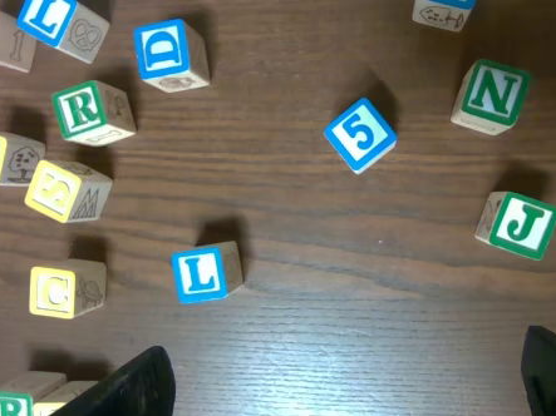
> Along the gripper's forward direction, how far do the fingertips have left to the yellow cube at (69,188), in cm?
15.5
> what's the side-to-side gap from the fingers to the blue-framed cube at (359,133)
(Unit: cm)
1.2 to the right
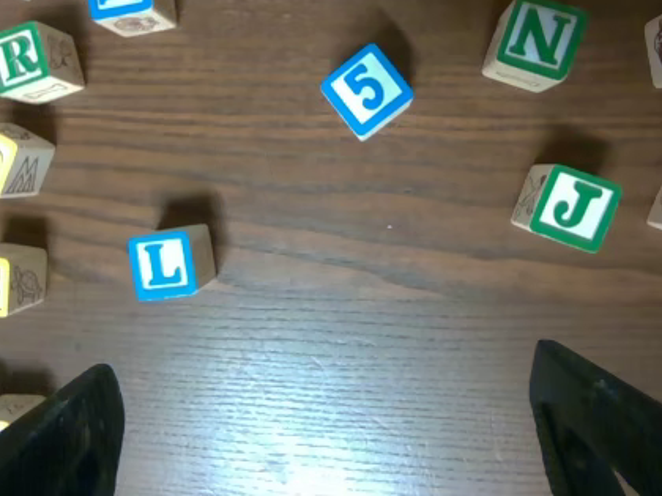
> Along the gripper's forward direction, how far do the fingertips have left to the green-edged cube at (33,63), in cm?
17.3
> what's the side-to-side gap from the fingers to the blue-framed cube at (366,88)
(Unit: cm)
2.3 to the right
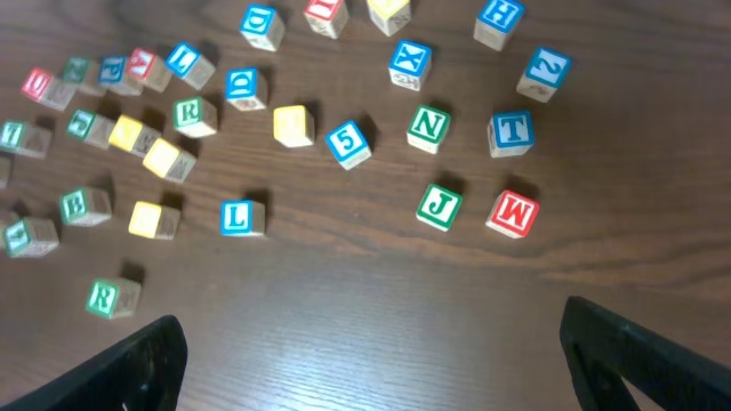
> Along the gripper's forward direction, how far do the fingertips have left to the green-edged cube at (440,204), in cm?
21.2
> what's the side-to-side gap from the fingers to the yellow cube at (292,119)
(Unit: cm)
6.6 to the left
